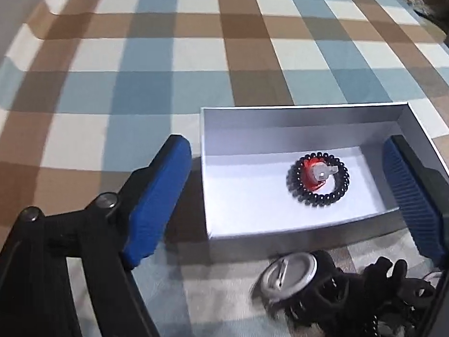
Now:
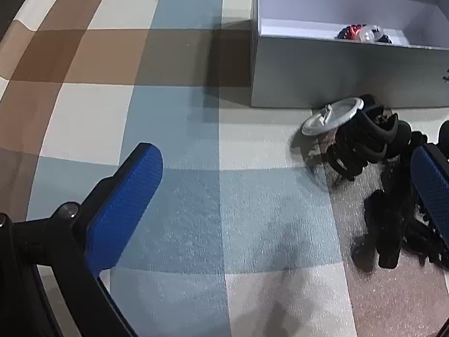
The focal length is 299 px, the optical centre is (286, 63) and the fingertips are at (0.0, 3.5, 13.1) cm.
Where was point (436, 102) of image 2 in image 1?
[390, 229]
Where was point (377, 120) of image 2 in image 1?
[329, 290]
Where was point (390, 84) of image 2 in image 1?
[343, 233]
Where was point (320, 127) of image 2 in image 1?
[276, 291]
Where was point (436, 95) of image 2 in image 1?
[391, 227]
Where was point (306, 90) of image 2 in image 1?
[261, 251]
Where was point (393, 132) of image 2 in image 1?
[344, 298]
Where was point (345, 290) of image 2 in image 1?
out of view
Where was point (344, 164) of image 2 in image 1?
[300, 317]
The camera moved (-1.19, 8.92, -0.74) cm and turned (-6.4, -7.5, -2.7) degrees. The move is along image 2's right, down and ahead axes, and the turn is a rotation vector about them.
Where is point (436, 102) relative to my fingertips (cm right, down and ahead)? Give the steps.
Match in image 1: (390, 229)
Lens distortion: too large to triangulate
Estimated depth ~ 22.0 cm
Right of the camera ~ 12.1 cm
Down from the camera ~ 3.2 cm
From the fingertips = (right, down, depth) - fingertips = (12.1, 3.2, 22.0) - (0.0, 3.5, 13.1) = (12.1, -0.3, 8.9) cm
Is that point where the fingertips would close? no
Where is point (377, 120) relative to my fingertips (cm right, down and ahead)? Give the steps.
Match in image 1: (329, 290)
Lens distortion: too large to triangulate
Estimated depth ~ 15.7 cm
Right of the camera ~ 5.0 cm
Down from the camera ~ 3.1 cm
From the fingertips = (right, down, depth) - fingertips = (5.0, 3.1, 15.7) - (0.0, 3.5, 13.1) = (5.0, -0.4, 2.6) cm
Is that point where the fingertips would close? no
